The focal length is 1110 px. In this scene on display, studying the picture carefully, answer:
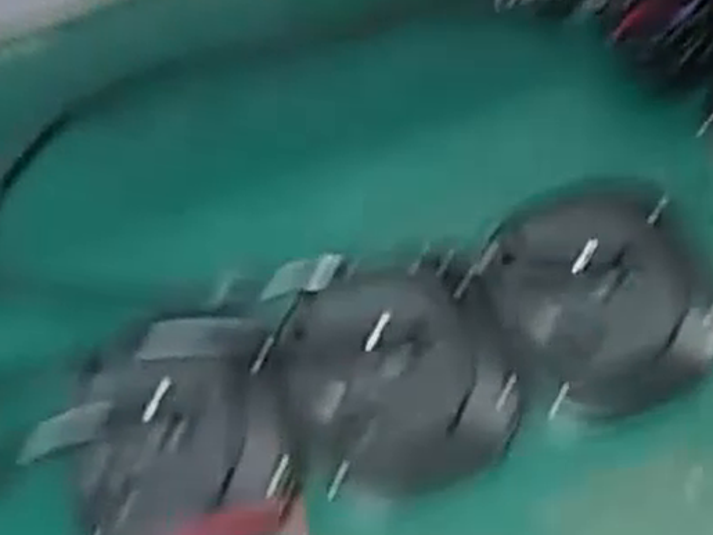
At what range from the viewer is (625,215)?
0.639m

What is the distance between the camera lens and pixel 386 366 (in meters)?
0.612

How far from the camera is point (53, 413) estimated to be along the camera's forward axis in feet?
2.109

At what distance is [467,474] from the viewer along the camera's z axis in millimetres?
584

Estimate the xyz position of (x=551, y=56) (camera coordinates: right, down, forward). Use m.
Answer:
(0.121, -0.130, 0.678)

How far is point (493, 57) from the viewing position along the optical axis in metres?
0.691

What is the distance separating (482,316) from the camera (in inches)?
23.98

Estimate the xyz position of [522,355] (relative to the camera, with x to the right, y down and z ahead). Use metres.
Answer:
(0.091, 0.048, 0.598)

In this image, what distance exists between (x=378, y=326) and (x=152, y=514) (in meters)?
0.150

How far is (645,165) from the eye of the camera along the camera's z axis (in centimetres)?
64.7

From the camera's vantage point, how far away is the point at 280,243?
0.699m

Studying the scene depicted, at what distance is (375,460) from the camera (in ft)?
1.945

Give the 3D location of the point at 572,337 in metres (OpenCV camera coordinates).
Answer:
(0.118, 0.038, 0.595)
